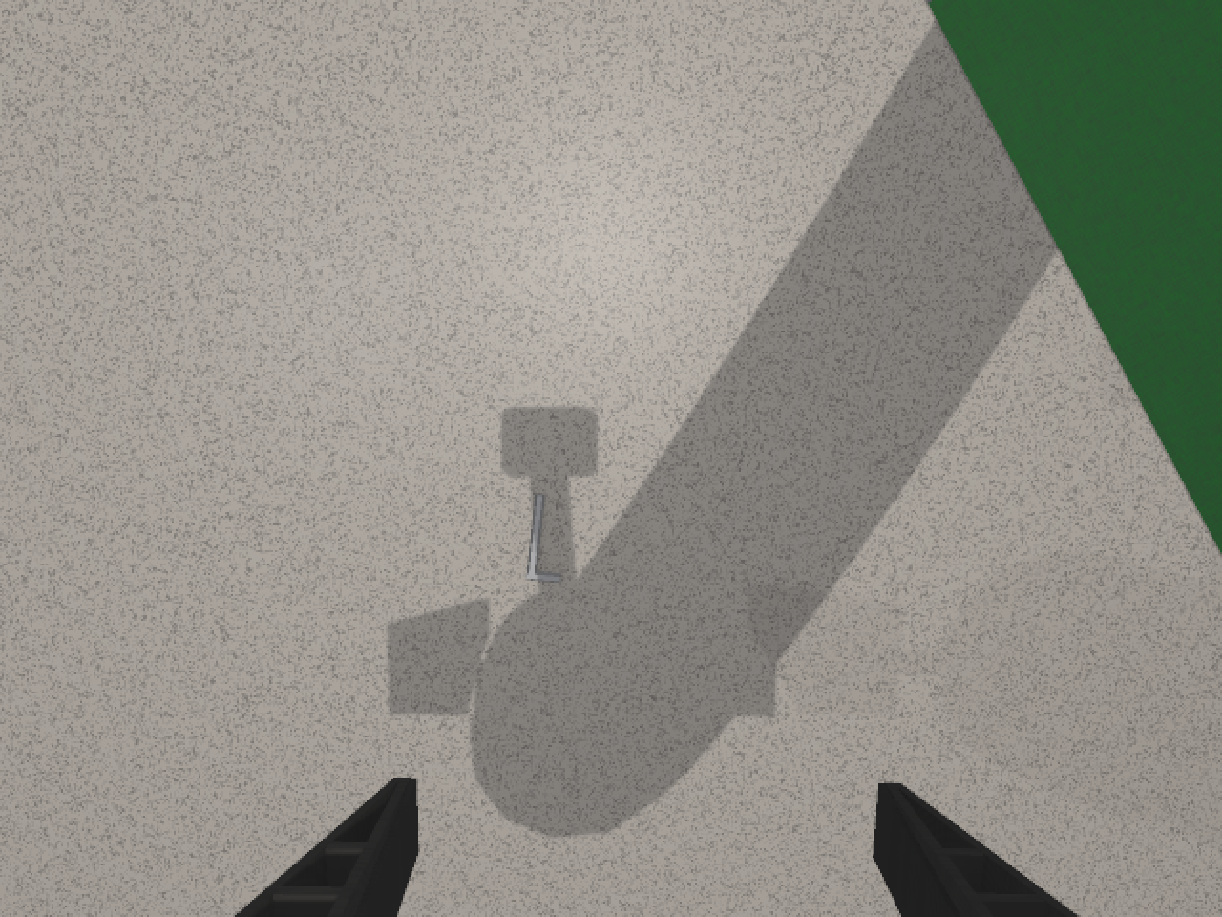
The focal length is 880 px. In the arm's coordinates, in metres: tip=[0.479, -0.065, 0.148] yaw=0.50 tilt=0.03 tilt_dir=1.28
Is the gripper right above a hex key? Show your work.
Hex key: at (537, 545)
Spot straight below the gripper: (610, 525)
Gap right in the image ≈ -0.033 m
Gap up in the image ≈ -0.009 m
Image right, in the arm's axes = (cos(yaw), sin(yaw)) = (cos(0.50), sin(0.50)) = (0.878, 0.479)
Image up, in the arm's axes = (-sin(yaw), cos(yaw)) = (-0.479, 0.878)
Move = gap right · image right + gap up · image up = -0.033 · (0.878, 0.479) + (-0.009) · (-0.479, 0.878) = (-0.025, -0.024) m
New position = tip + move = (0.479, -0.065) + (-0.025, -0.024) = (0.454, -0.089) m
Distance to move = √((-0.025)² + (-0.024)²) = 0.035 m
Lined up (within 0.02 m)? 0.035 ≥ 0.02, so no
